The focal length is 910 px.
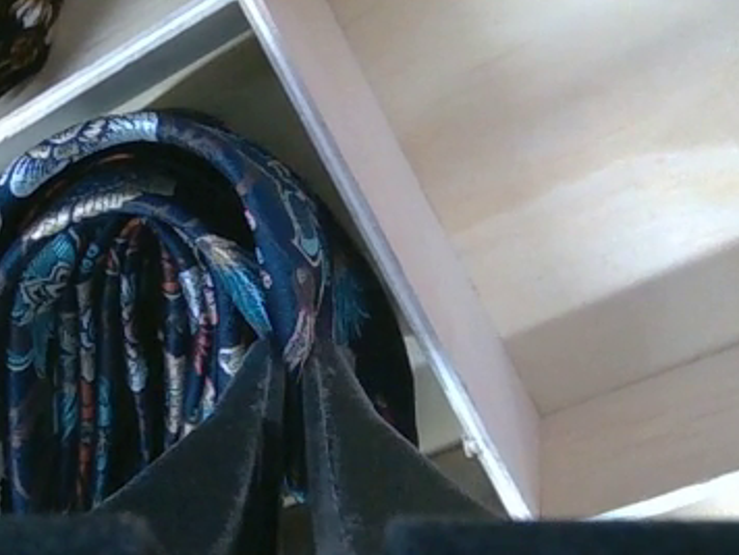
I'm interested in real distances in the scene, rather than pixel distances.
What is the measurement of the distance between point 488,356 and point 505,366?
1.2 centimetres

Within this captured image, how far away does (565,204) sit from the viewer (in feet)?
0.624

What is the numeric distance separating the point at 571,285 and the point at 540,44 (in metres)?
0.051

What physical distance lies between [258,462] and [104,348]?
0.291 ft

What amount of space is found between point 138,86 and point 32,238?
0.052 meters

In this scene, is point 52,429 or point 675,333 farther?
point 675,333

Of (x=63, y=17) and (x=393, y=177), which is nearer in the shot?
(x=393, y=177)

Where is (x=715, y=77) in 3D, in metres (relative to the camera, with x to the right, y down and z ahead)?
(0.066, -0.039, 0.178)

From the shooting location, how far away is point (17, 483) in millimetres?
156

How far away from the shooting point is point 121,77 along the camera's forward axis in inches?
6.24

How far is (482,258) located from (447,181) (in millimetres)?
18

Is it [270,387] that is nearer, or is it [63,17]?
[270,387]

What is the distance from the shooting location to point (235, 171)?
13.2cm

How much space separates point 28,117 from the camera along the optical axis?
156 millimetres

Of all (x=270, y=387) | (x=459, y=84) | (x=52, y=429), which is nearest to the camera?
(x=270, y=387)

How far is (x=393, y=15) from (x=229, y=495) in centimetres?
12.7

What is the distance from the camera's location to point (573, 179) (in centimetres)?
18.8

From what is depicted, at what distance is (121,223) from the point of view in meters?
0.164

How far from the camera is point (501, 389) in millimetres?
184

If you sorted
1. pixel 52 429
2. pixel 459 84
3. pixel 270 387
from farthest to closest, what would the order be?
pixel 459 84, pixel 52 429, pixel 270 387

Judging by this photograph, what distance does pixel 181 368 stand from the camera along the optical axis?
18.0 cm

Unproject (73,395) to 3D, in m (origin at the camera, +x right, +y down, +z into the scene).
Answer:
(-0.057, 0.023, 0.170)

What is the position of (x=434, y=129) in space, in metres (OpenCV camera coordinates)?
(0.013, -0.031, 0.190)
